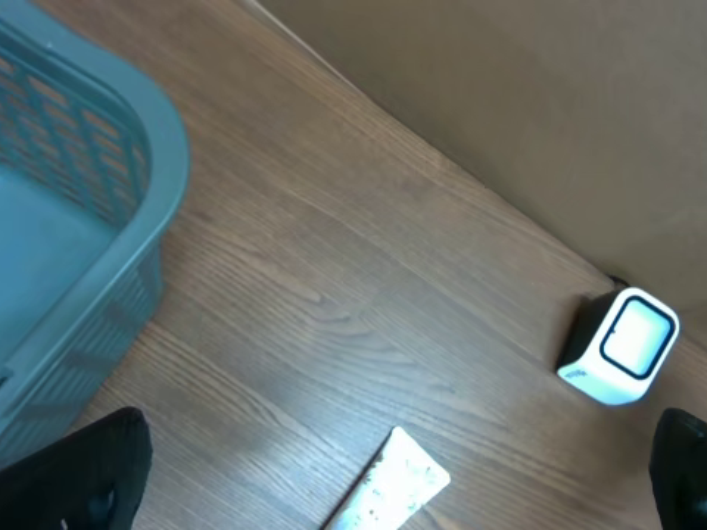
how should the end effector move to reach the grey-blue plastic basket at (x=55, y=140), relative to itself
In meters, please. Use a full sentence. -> To bring the fingertips to the grey-blue plastic basket at (x=55, y=140), the gripper must move 0.248 m to the left, 0.002 m up and 0.281 m forward.
